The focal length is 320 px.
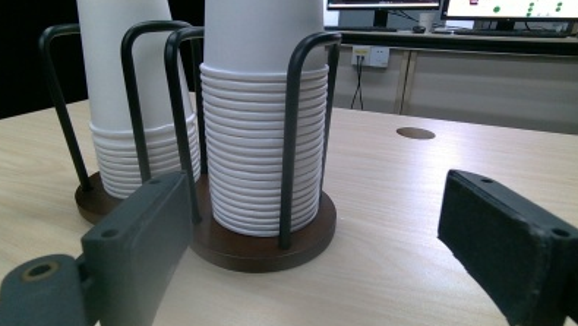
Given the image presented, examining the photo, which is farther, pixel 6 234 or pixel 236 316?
pixel 6 234

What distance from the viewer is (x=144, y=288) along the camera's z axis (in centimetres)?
6.9

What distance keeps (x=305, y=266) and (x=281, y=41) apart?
12.8cm

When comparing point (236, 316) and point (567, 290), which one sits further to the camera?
point (236, 316)

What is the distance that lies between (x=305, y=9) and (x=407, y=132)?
314mm

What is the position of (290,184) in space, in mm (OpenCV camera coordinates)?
(1, 12, 170)

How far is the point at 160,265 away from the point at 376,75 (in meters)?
1.657

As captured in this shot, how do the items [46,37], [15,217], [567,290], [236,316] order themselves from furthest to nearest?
[15,217] → [46,37] → [236,316] → [567,290]

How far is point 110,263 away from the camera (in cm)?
6.3

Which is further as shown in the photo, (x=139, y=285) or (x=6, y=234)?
(x=6, y=234)

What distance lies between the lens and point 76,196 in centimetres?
23.9

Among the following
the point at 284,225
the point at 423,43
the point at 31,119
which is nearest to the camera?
the point at 284,225

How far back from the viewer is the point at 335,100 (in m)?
1.710

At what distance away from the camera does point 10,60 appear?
790mm

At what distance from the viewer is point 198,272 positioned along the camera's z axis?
184mm

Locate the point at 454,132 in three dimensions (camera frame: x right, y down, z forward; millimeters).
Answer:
(224, -42, 431)

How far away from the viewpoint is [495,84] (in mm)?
1416

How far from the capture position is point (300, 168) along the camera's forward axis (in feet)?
0.610

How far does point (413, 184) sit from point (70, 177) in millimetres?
317

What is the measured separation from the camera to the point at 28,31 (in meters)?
0.810

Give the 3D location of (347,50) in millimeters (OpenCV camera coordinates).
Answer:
(292, -562, 1592)

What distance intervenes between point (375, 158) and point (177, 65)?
0.234m

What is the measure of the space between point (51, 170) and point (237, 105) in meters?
0.252
